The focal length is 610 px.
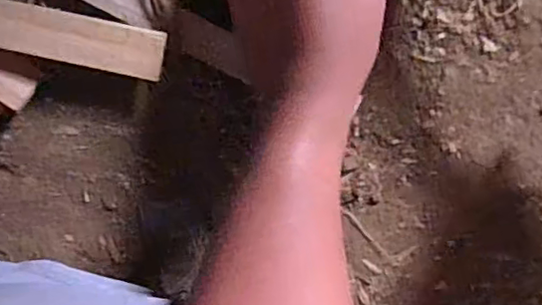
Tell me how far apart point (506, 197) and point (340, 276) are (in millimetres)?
194

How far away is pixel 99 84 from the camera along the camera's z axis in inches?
16.17

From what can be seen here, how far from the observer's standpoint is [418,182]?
44.2 cm

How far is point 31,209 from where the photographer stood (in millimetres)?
427

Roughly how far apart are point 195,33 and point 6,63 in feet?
0.439

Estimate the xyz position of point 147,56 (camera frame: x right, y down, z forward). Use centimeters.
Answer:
(-8.4, -6.5, 40.0)

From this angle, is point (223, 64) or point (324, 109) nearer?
point (324, 109)

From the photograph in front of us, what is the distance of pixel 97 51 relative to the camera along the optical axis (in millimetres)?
399

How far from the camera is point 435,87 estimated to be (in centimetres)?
43.3

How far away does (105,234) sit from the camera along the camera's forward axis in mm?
433

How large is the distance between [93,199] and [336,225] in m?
0.197

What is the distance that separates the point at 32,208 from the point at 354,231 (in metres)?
0.234

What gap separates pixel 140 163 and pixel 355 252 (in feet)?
0.542

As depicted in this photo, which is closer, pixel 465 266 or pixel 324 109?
pixel 324 109

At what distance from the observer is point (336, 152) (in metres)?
0.337

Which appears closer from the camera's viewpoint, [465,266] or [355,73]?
[355,73]

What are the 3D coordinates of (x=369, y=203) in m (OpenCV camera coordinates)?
(0.066, 0.036, 0.441)

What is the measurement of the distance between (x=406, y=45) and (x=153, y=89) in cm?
17.4

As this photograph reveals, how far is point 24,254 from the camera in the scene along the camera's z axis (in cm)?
43.2

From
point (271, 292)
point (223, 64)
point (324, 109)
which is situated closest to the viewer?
point (271, 292)

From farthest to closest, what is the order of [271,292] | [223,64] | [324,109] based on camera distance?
1. [223,64]
2. [324,109]
3. [271,292]

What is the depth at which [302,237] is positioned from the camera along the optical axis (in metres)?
0.291

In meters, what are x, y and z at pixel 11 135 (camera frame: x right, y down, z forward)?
(-0.189, -0.013, 0.418)
